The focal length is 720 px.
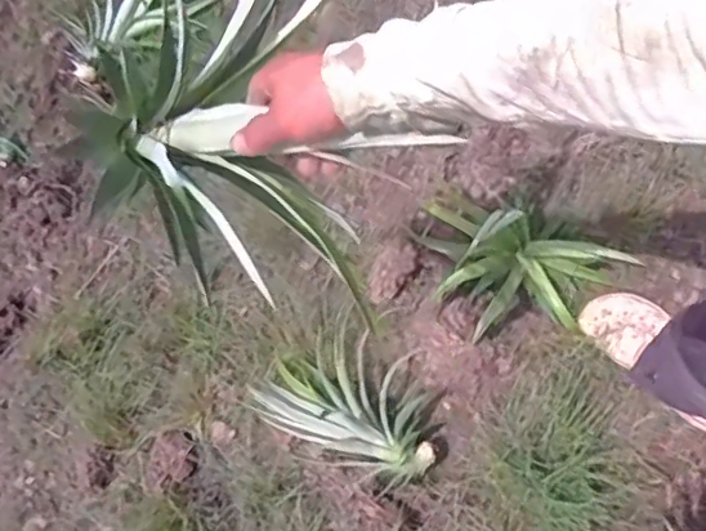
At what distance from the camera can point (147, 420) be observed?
4.919ft

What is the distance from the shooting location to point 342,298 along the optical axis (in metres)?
1.414

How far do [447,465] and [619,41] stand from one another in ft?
3.394

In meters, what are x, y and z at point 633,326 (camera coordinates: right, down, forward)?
(0.453, 0.099, 1.171)

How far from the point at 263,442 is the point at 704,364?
0.902 meters

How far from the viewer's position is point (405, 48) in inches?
17.77

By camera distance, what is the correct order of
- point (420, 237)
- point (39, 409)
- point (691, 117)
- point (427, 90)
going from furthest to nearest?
point (39, 409), point (420, 237), point (427, 90), point (691, 117)

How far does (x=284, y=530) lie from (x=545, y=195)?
770mm

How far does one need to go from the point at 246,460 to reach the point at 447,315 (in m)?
0.503

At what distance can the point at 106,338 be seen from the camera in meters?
1.542

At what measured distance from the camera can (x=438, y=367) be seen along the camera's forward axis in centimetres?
125.6

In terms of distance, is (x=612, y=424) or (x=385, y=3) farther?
(x=385, y=3)

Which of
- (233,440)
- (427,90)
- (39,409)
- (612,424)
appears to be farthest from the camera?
(39,409)

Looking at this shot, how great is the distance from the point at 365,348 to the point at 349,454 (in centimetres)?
19.9

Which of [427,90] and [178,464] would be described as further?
[178,464]

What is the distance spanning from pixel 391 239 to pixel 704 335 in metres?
0.697

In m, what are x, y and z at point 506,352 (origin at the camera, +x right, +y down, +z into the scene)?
(0.267, 0.151, 1.255)

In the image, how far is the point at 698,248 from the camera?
122.1 centimetres

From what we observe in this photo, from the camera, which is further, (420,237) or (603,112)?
(420,237)

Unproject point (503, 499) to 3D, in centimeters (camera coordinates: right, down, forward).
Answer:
(25.2, 39.3, 121.8)

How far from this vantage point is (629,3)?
0.367m

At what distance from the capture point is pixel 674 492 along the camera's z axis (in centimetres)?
113.4

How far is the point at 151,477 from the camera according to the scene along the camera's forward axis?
4.846ft
